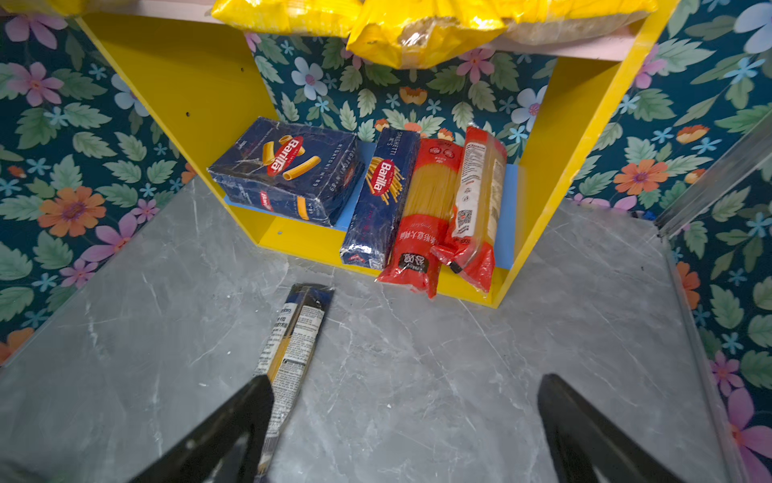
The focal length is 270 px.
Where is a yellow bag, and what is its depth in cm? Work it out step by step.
Location: (411, 34)
Edge pixels: (351, 34), (500, 34)
Size in pixels = 500 - 351 = 149 px
Actual size: about 7.8 cm
Distance = focal length * actual size / size in pixels = 270 * 7.8 / 149 = 14.1 cm
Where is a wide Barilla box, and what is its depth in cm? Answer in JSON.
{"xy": [290, 168], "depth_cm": 41.1}
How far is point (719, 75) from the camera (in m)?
0.417
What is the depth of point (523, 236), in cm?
35.0
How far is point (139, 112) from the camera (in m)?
0.641
